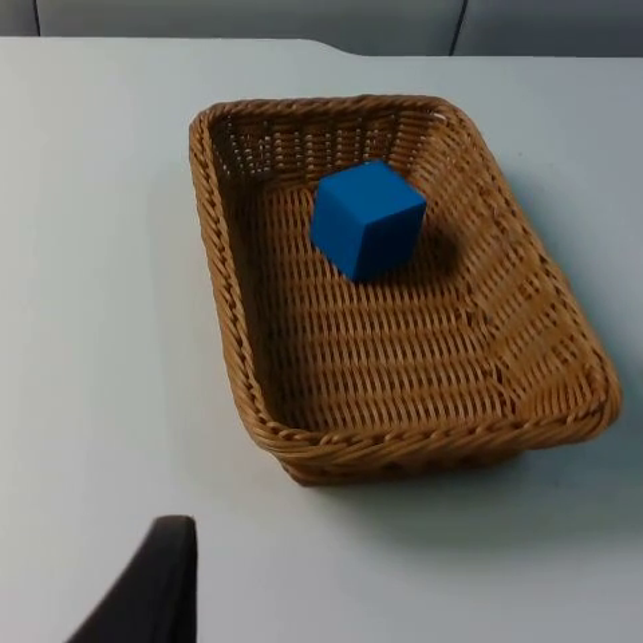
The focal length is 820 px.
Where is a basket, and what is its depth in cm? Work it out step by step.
Location: (221, 268)
Endpoints: (217, 309), (544, 248)
Span in pixels = sqrt((544 - 217)^2 + (309 - 248)^2) = 333 px
Physical span: about 19.9 cm
Distance = focal length * physical span / span in pixels = 820 * 19.9 / 333 = 49.0 cm
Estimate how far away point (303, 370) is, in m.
0.496
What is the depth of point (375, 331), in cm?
52.2
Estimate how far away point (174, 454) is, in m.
0.462
